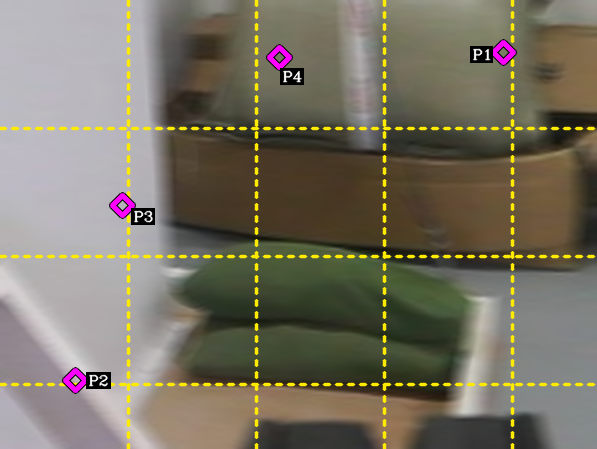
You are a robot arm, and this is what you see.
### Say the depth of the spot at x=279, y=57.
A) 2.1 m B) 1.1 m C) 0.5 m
A

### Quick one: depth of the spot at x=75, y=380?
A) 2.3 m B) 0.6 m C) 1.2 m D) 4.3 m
C

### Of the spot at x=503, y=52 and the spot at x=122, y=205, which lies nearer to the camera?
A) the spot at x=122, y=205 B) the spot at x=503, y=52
A

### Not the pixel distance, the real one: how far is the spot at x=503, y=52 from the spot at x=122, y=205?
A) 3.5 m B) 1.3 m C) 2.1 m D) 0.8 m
D

